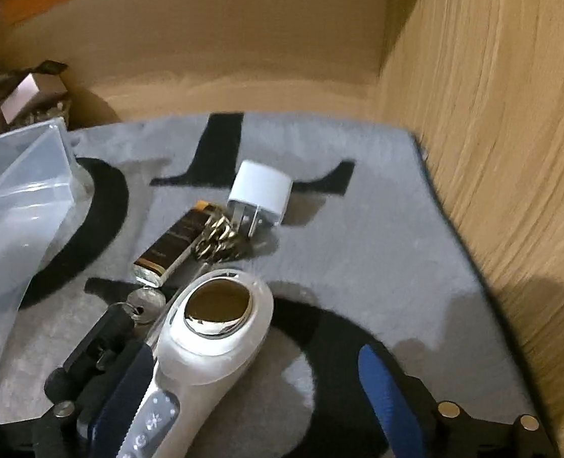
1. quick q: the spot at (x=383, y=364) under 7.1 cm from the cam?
no
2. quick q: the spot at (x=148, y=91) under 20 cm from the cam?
no
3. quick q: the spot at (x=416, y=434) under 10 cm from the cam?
yes
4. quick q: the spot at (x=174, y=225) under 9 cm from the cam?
no
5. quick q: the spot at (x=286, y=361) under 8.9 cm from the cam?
no
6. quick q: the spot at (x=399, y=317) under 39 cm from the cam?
yes
